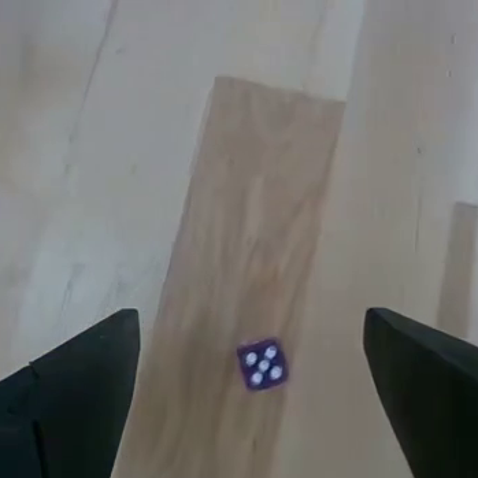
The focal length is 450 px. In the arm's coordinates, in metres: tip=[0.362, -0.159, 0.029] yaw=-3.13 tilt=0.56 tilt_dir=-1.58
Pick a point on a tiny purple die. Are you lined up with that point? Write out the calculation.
Tiny purple die: pixel (259, 366)
Spot straight below the gripper: (248, 331)
Gap right in the image ≈ 0.003 m
Gap up in the image ≈ -0.010 m
Image right, in the arm's axes = (cos(yaw), sin(yaw)) = (cos(-3.13), sin(-3.13)) = (-1.000, -0.012)
Image up, in the arm's axes = (-sin(yaw), cos(yaw)) = (0.012, -1.000)
Move = gap right × image right + gap up × image up = 0.003 × (-1.000, -0.012) + (-0.010) × (0.012, -1.000) = (-0.003, 0.010) m
Goal = tip + move = (0.362, -0.159) + (-0.003, 0.010) = (0.359, -0.149) m
Length of the move = √((-0.003)² + 0.010²) = 0.010 m
Lined up (within 0.02 m)? 0.010 < 0.02, so yes
